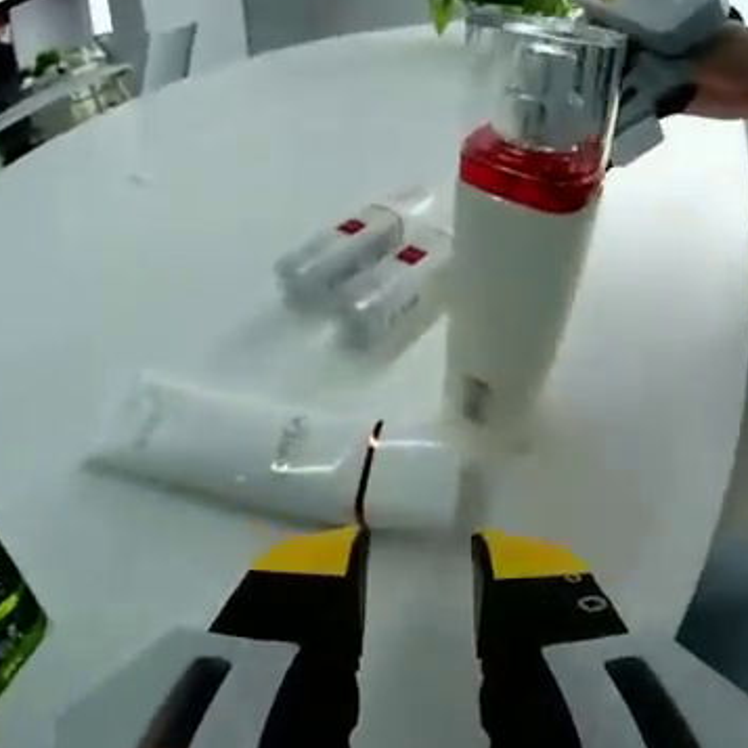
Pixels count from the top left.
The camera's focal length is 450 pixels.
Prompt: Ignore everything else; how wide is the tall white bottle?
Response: 0.039 meters

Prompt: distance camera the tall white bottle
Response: 0.105 meters

